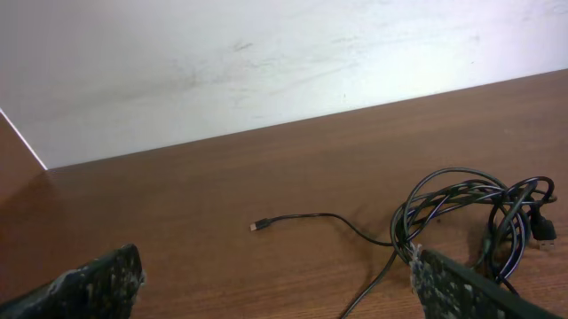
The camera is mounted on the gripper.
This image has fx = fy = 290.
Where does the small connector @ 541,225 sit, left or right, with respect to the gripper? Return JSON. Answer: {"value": "right"}
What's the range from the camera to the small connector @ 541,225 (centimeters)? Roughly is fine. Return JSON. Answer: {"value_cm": 26}
